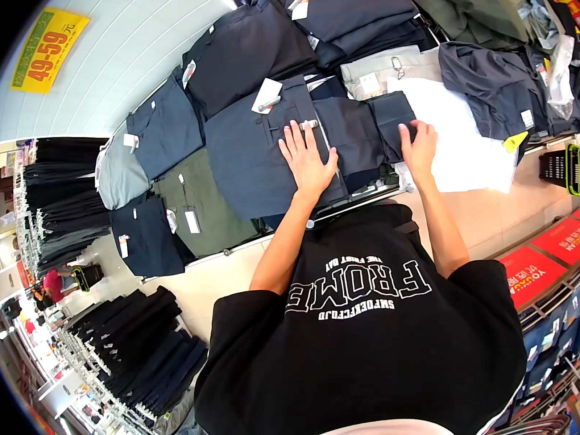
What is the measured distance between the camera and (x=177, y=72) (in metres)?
0.55

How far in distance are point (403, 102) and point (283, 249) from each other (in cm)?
45.3

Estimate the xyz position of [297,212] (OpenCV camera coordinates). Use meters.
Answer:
(0.014, -0.009, 0.450)

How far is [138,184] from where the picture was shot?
708 mm

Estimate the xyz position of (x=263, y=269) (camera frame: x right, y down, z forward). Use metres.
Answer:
(-0.051, 0.099, 0.414)

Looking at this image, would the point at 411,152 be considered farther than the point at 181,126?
No

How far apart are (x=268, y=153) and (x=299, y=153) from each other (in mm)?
73

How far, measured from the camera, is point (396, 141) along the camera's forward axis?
479mm

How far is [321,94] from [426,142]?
0.27 meters

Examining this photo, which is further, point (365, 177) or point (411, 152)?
point (365, 177)

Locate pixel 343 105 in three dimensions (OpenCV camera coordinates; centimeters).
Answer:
(11.7, -25.9, 45.9)

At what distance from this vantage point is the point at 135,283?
206.2 cm

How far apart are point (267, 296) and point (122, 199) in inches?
30.55

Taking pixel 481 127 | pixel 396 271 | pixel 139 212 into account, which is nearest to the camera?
pixel 396 271

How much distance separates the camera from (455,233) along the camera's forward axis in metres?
0.35

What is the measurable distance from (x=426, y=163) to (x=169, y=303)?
7.141ft

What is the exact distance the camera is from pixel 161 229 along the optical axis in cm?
68.3

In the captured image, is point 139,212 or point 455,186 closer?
point 455,186

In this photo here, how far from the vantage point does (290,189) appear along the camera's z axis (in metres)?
0.51

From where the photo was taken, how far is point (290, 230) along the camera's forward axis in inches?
17.26

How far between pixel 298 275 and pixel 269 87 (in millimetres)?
424

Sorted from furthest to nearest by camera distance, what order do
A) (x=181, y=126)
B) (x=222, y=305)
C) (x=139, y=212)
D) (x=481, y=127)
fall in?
(x=139, y=212)
(x=181, y=126)
(x=481, y=127)
(x=222, y=305)

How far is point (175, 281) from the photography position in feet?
5.99
